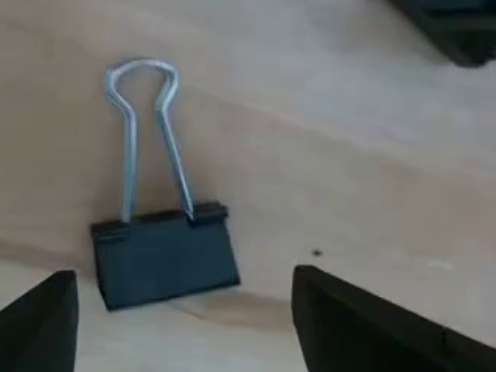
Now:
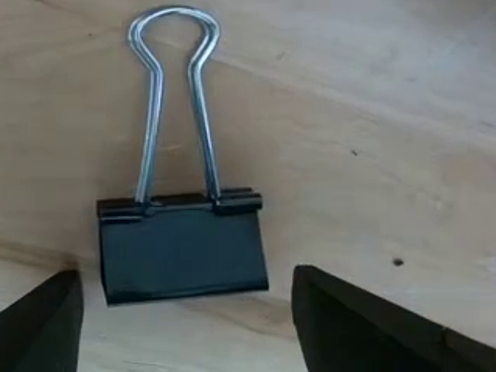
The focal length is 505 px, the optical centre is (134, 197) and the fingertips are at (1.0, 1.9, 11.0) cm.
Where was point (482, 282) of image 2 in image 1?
[390, 269]
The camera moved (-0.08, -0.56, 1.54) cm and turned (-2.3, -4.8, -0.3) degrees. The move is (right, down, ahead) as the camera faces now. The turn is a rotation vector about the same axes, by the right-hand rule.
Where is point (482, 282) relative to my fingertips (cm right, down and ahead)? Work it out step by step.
Match in image 1: (390, 269)
Lens distortion: small, but the shift is too small to rely on once the turn is undone
Depth ≈ 12.2 cm
Right of the camera = (x - centre x) × depth / focal length = (482 - 134) × 12.2 / 505 = 8.4 cm
Down from the camera = (y - centre y) × depth / focal length = (282 - 197) × 12.2 / 505 = 2.1 cm
From the fingertips = (right, down, depth) - fingertips = (8.4, 2.1, 12.2) - (1.0, 1.9, 11.0) = (7.4, 0.2, 1.2) cm
Between the fingers? no
